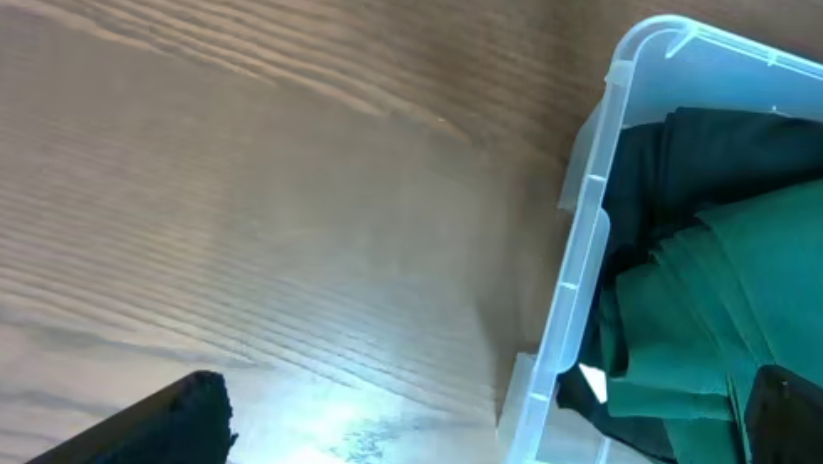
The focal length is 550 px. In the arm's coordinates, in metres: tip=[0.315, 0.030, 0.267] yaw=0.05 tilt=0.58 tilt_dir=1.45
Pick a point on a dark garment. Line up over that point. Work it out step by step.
Dark garment: at (712, 158)
Going straight down, the gripper lands at: (427, 299)
Offset right in the image ≈ 0.161 m
Offset up in the image ≈ 0.085 m
Image right, in the arm's axes = (cos(yaw), sin(yaw)) = (cos(0.05), sin(0.05)) = (0.999, 0.050)
Image up, in the arm's axes = (-sin(yaw), cos(yaw)) = (-0.050, 0.999)
Move = offset right × image right + offset up × image up = 0.161 × (0.999, 0.050) + 0.085 × (-0.050, 0.999) = (0.157, 0.093) m
Target = tip + move = (0.315, 0.030) + (0.157, 0.093) = (0.472, 0.123) m
Distance to move = √(0.157² + 0.093²) = 0.182 m
Lined up before moving (within 0.02 m)? 0.182 ≥ 0.02, so no
